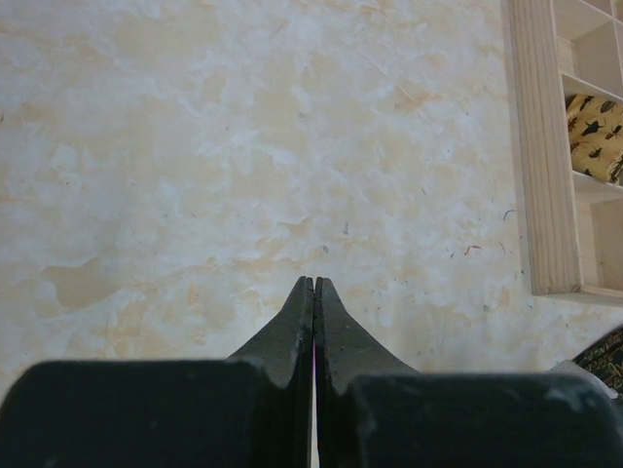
### Determine whether the spot at (494, 132) or the spot at (187, 136) is closer to the camera.
The spot at (187, 136).

### What's the distance to the spot at (304, 118) from the camera position? I need it in cm.
Approximately 34.0 cm.

### Estimate how far from the lens the spot at (451, 215) is. I need it in cm.
Close to 38.4 cm.

### How far back from the lens is the spot at (320, 198)? I need it in cm.
33.1 cm, roughly.

